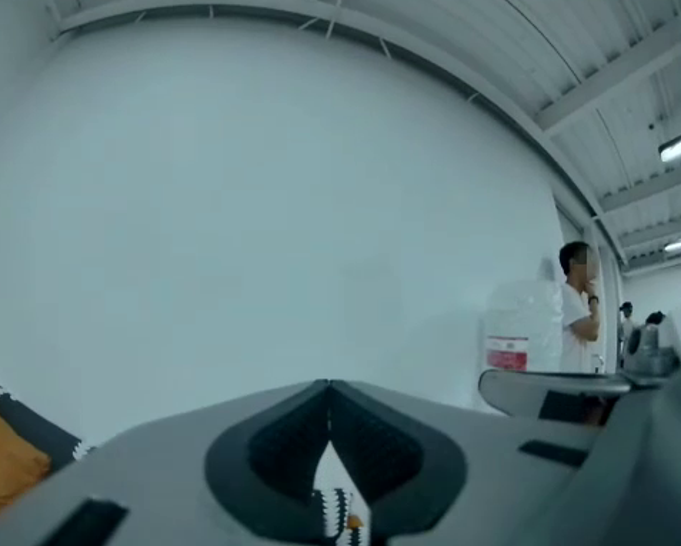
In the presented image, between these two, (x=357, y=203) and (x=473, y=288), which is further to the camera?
(x=473, y=288)

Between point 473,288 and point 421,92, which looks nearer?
point 473,288

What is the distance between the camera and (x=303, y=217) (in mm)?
609

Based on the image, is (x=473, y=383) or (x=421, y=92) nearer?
(x=473, y=383)

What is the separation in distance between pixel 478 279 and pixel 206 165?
1.05 meters

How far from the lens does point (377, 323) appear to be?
0.61 meters

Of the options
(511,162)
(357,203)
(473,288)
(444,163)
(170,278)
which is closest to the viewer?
(170,278)

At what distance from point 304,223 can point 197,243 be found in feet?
0.99

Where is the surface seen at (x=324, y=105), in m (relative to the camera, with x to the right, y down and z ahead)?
(-0.058, -0.672, 0.734)

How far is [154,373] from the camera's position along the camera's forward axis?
1.311 feet

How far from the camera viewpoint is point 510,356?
51.9 centimetres

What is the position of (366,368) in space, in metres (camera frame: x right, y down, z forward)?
(0.074, 0.268, 0.575)

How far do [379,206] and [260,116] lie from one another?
531 mm

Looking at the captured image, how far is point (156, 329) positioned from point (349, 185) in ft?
2.30

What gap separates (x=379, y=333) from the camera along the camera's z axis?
609 mm

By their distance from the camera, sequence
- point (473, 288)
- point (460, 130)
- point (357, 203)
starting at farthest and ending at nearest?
point (460, 130) > point (473, 288) > point (357, 203)

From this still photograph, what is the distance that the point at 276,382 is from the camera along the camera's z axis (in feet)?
1.62

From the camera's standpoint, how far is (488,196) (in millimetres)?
941

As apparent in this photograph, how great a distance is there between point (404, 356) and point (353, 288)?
0.27 meters

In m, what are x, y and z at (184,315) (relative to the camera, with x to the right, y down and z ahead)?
(-0.386, 0.105, 0.457)

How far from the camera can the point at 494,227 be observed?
2.947 ft

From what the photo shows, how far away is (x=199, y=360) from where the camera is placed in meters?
0.45

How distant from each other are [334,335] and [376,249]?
11.37 inches
